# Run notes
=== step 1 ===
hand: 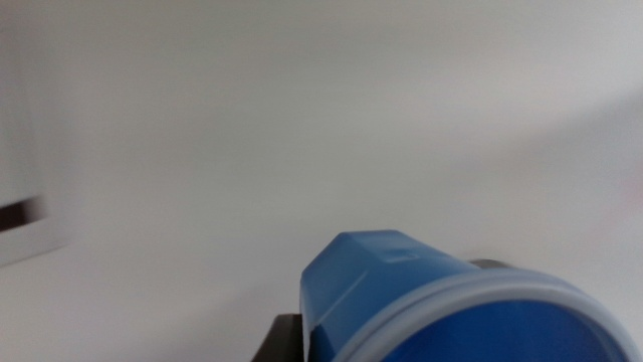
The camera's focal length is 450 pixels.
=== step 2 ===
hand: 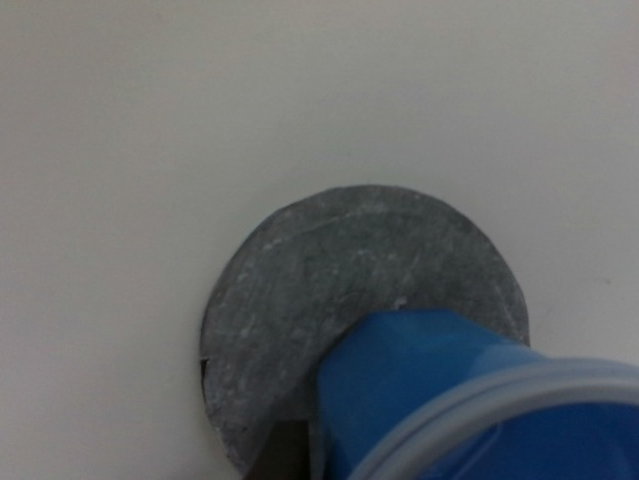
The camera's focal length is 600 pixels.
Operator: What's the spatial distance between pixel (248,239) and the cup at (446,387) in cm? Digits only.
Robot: 6
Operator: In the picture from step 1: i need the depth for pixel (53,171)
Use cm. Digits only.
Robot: 24
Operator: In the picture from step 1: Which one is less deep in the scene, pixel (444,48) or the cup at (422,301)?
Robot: cup at (422,301)
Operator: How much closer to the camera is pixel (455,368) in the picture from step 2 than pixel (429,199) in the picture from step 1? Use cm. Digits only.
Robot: 15
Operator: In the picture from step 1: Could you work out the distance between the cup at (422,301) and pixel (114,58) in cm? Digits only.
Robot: 21
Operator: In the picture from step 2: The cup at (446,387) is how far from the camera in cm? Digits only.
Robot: 14
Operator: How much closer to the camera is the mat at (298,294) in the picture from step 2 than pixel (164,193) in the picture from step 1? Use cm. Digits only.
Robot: 10
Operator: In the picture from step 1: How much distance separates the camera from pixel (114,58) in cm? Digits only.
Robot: 26
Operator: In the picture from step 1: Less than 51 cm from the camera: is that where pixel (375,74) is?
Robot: Yep.
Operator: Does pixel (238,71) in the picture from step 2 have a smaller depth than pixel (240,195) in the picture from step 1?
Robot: Yep.
